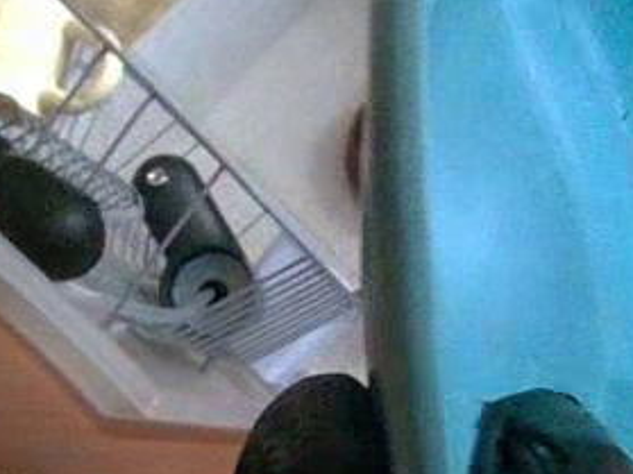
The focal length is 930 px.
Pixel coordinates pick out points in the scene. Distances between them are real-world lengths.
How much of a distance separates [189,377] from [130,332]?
0.245 ft

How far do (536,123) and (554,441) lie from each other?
0.09m

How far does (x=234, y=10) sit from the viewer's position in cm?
85.6

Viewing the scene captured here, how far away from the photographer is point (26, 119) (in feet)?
1.75

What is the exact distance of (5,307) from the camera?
407 millimetres

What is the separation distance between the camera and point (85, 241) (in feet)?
1.40

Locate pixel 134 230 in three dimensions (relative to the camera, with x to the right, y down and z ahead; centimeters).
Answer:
(-11.9, -0.3, 60.8)

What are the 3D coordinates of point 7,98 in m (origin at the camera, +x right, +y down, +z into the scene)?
(-0.171, -0.075, 0.524)

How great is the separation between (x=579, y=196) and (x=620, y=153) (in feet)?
0.08

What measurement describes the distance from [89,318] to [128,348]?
4.0 cm

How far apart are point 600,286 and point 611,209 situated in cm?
1.7

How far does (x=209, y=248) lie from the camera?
590 mm

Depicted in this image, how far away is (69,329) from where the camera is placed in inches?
16.03

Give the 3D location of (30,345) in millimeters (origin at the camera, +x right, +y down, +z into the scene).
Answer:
(-127, 49, 407)

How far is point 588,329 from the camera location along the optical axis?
160 millimetres

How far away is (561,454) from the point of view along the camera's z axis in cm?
7.3

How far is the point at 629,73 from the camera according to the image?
18.3cm
